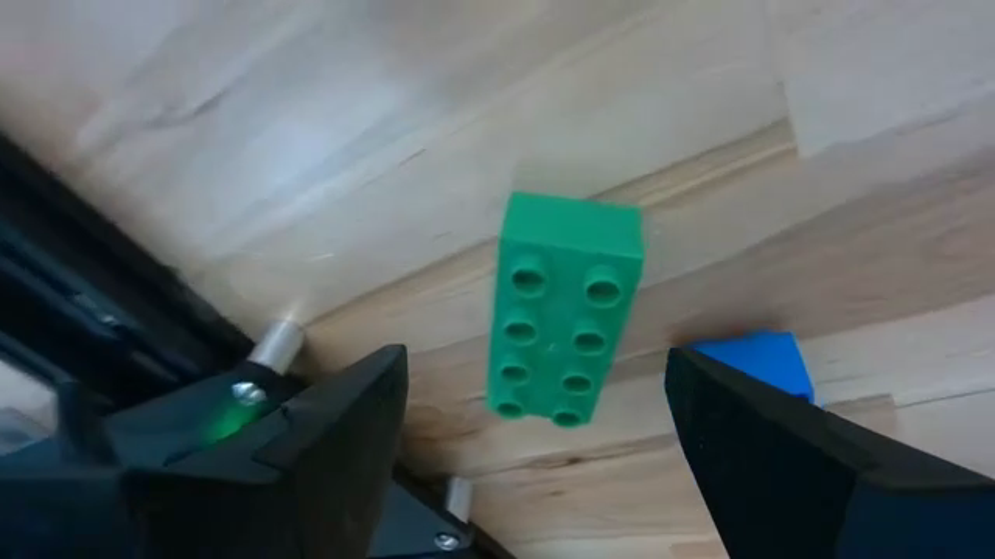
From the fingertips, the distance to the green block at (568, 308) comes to 16 millimeters.
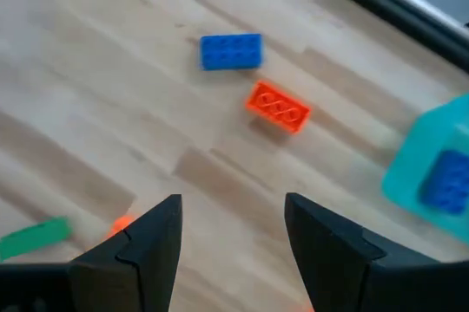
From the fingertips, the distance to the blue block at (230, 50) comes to 236 millimeters.
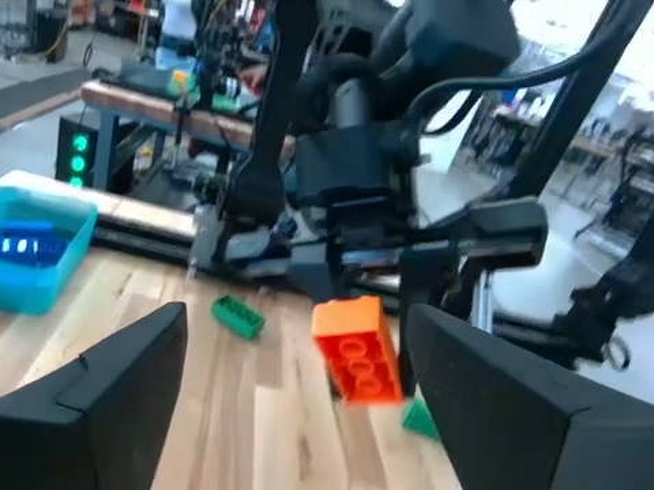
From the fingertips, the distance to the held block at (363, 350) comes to 112 millimeters.
